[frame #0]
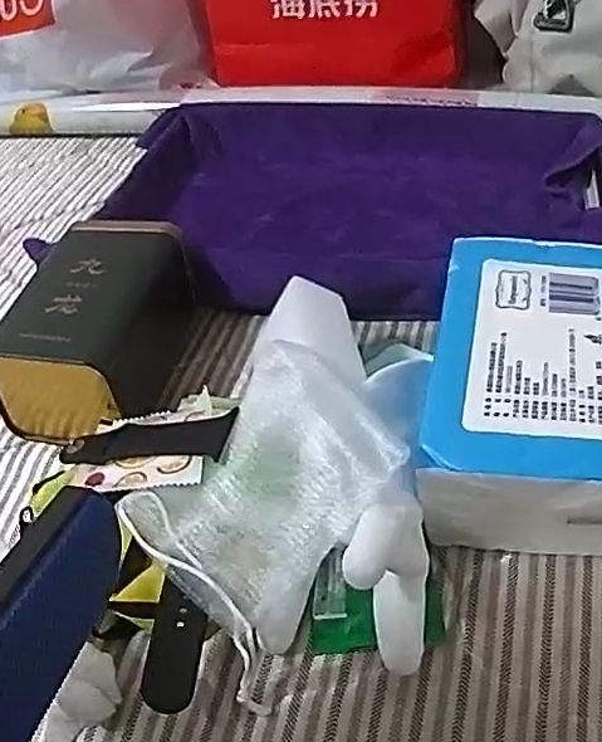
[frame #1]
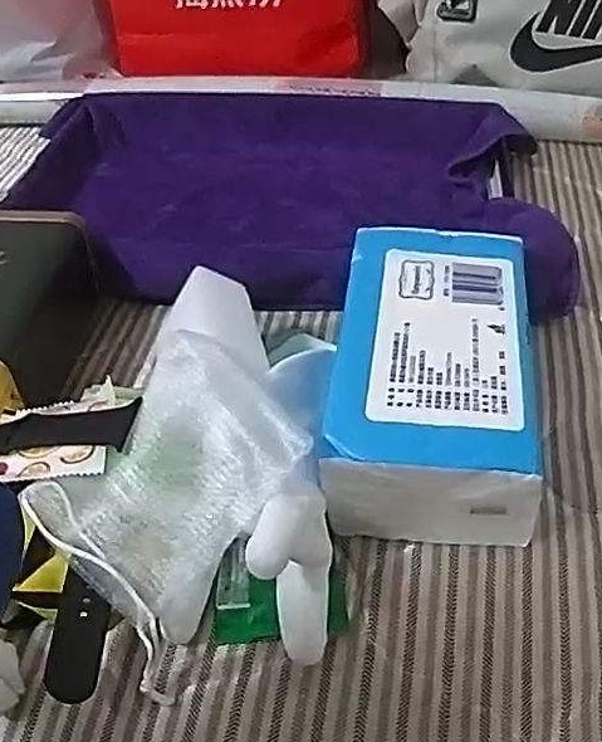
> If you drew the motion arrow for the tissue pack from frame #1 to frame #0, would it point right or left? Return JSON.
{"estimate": "right"}
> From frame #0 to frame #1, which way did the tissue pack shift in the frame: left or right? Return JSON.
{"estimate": "left"}
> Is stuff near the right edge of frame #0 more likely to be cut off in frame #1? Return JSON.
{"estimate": "no"}
